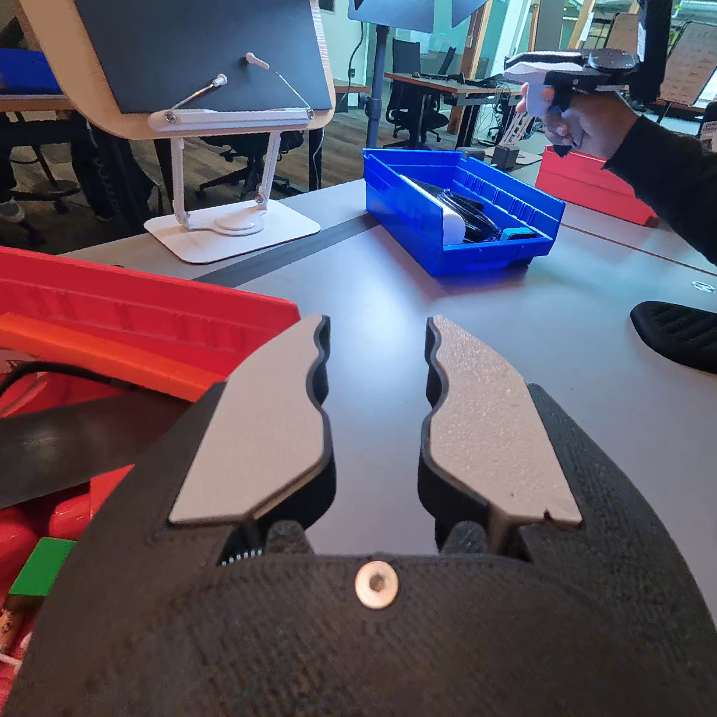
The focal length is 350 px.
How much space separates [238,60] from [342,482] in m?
0.492

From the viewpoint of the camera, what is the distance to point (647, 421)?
32.9cm

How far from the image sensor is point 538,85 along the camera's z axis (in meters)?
0.423

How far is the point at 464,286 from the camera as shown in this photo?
48.9cm

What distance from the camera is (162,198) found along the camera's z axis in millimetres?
2238

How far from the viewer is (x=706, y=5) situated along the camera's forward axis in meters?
4.098

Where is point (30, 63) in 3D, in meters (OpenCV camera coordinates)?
(-1.055, -0.958, 1.171)

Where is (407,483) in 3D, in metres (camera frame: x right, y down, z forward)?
(0.039, 0.093, 0.267)

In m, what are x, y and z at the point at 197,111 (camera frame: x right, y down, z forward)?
(-0.175, -0.274, 0.390)

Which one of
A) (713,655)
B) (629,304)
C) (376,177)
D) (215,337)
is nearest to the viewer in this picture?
(713,655)

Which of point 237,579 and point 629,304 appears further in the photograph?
point 629,304

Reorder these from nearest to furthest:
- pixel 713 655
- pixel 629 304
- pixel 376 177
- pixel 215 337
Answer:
pixel 713 655 → pixel 215 337 → pixel 629 304 → pixel 376 177

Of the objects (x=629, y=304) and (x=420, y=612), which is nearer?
(x=420, y=612)

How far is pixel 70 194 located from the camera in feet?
6.963

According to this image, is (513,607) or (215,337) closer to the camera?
(513,607)

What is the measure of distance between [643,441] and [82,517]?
16.73 inches

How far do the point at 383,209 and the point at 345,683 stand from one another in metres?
0.629

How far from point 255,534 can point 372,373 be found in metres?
0.285

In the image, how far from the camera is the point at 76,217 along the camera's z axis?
2.059 m

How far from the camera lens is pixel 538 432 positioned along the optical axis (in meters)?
0.077

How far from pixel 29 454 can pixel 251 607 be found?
258 mm

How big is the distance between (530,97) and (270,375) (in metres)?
0.549

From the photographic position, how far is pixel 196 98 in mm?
396
